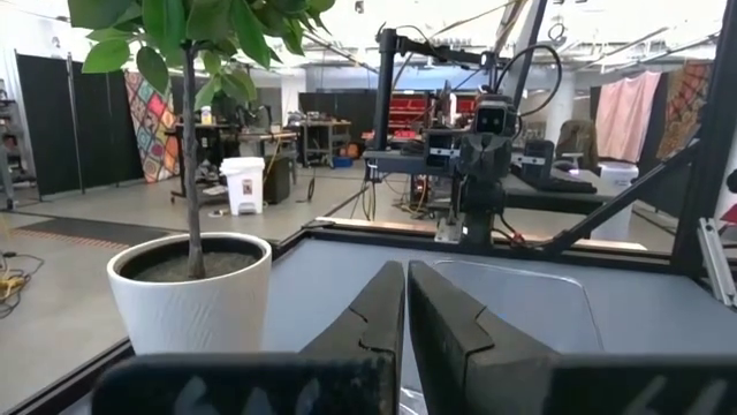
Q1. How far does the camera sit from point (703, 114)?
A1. 59.7 centimetres

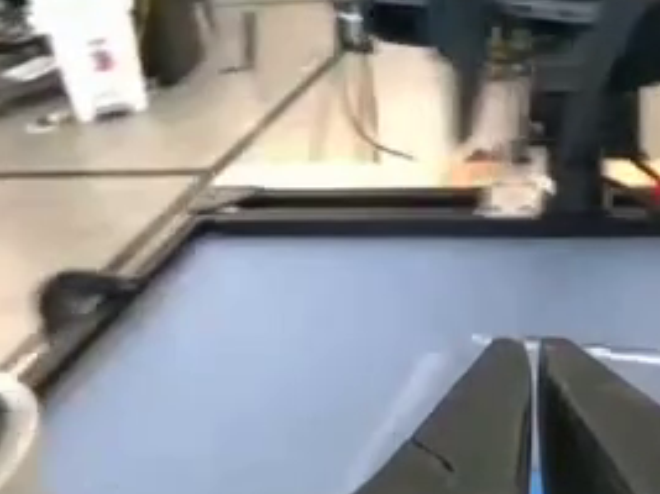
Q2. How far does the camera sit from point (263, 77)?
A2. 458.4 centimetres

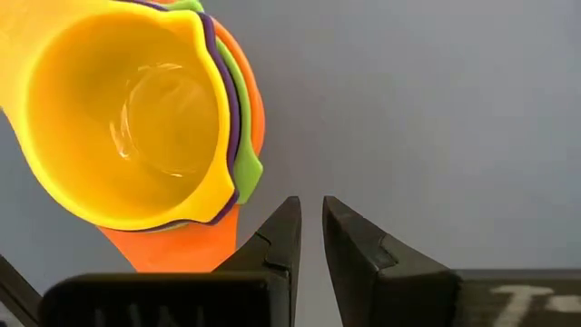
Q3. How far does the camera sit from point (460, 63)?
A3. 15.2 centimetres

